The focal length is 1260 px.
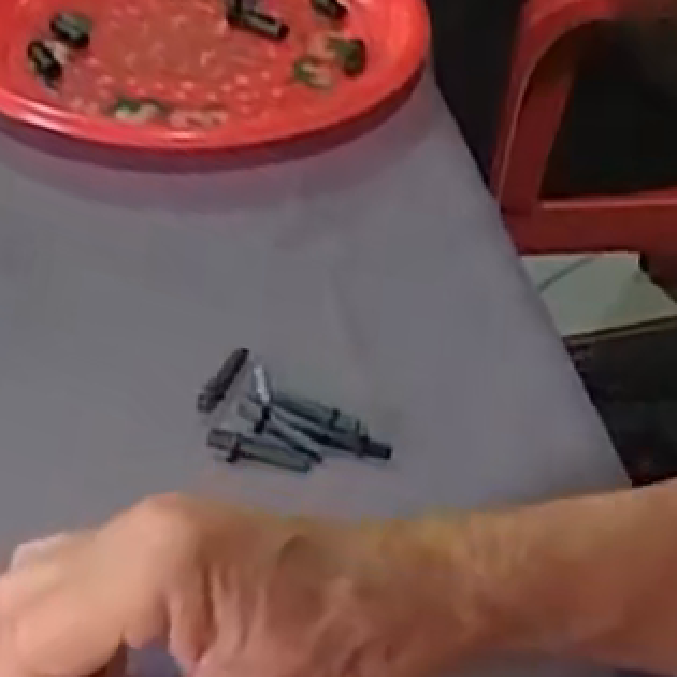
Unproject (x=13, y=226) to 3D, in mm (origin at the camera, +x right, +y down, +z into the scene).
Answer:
(-130, -44, 504)

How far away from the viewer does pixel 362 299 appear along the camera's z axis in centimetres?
48.2

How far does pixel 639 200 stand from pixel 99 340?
50.0 cm

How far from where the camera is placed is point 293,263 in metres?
0.496

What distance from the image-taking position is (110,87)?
1.919 feet

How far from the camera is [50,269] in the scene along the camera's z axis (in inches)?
18.84

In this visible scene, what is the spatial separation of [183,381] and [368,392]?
0.217 feet

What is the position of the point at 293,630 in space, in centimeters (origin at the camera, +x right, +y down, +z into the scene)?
(-1.0, 6.4, 27.3)

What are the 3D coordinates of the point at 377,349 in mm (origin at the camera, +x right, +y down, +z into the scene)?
(14, 4, 456)

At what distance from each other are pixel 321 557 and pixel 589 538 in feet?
0.223

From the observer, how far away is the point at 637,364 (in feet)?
2.220

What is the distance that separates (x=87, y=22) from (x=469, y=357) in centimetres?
29.5

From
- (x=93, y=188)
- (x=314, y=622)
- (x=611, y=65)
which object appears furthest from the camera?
(x=611, y=65)

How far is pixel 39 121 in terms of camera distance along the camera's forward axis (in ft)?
1.743

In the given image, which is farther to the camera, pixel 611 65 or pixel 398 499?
pixel 611 65

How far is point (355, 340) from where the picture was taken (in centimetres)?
45.9

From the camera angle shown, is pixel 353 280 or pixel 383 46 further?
pixel 383 46

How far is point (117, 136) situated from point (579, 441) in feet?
0.782

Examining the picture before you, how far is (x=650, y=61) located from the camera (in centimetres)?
78.6

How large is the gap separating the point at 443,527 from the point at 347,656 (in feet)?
0.133

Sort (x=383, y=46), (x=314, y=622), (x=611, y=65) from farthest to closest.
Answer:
(x=611, y=65), (x=383, y=46), (x=314, y=622)

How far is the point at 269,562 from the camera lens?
276 mm

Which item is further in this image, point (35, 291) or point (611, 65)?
point (611, 65)
